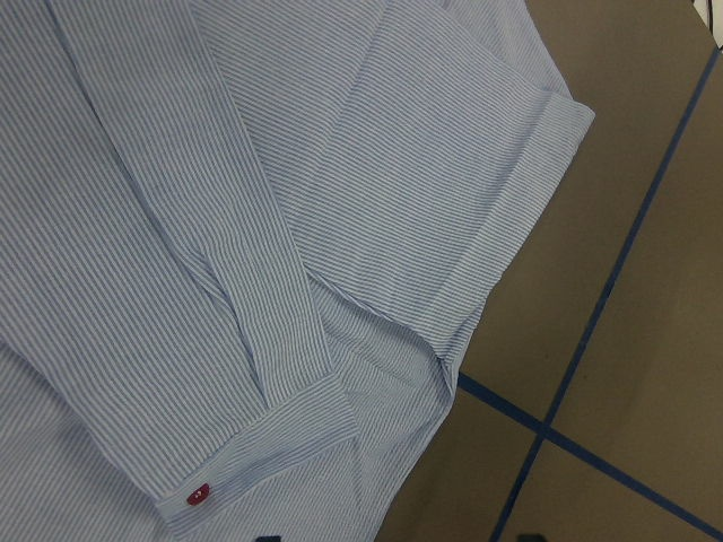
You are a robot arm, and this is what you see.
- Order the spot at pixel x=694, y=339 and the spot at pixel x=115, y=448 by distance to the camera: which is closest?
[1] the spot at pixel x=694, y=339 [2] the spot at pixel x=115, y=448
- 2
- Can you tell how much farther the camera is from the spot at pixel x=668, y=459 than from the spot at pixel x=192, y=165?
[1] 26.2 centimetres [2] 71.6 centimetres [3] 43.3 centimetres
- 1
- Identify the one closer to the camera: the spot at pixel x=250, y=215 or the spot at pixel x=45, y=208.
[1] the spot at pixel x=45, y=208 [2] the spot at pixel x=250, y=215
- 1
- Could you estimate how far the spot at pixel x=203, y=106 is from the camera?
[1] 13.1 centimetres [2] 26.5 centimetres
- 2
